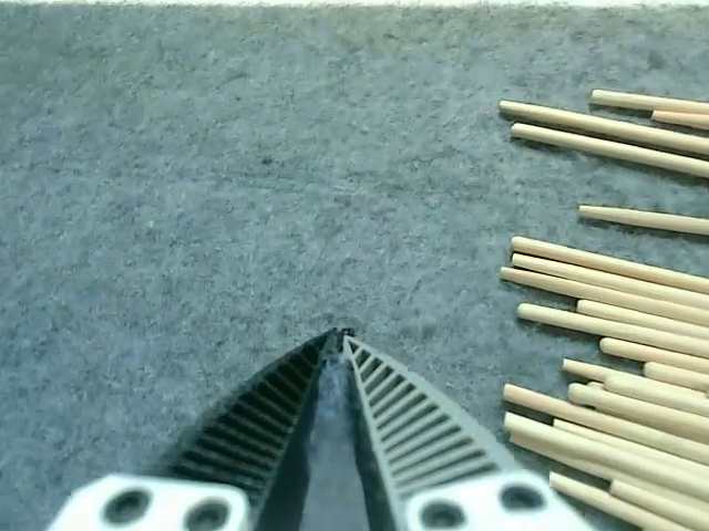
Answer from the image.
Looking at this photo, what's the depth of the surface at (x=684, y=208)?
18.2 cm.
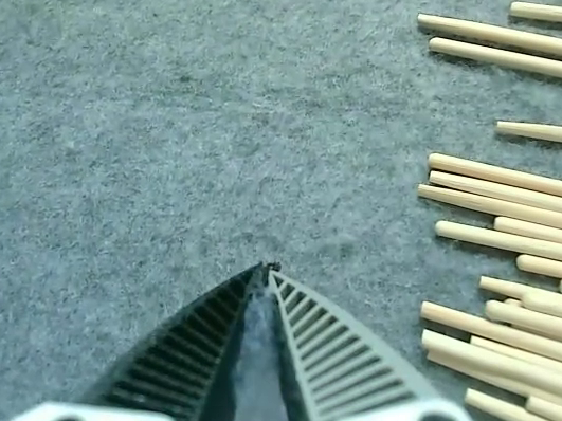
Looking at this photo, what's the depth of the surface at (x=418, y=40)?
20.2 cm.
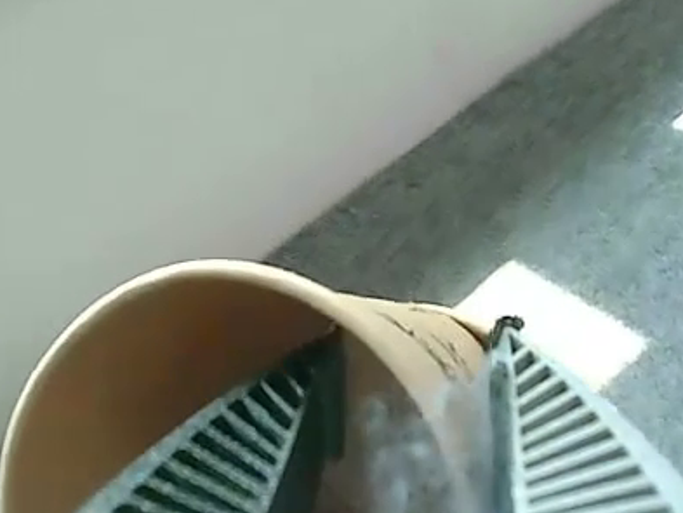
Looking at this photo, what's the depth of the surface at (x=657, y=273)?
40.2 cm.
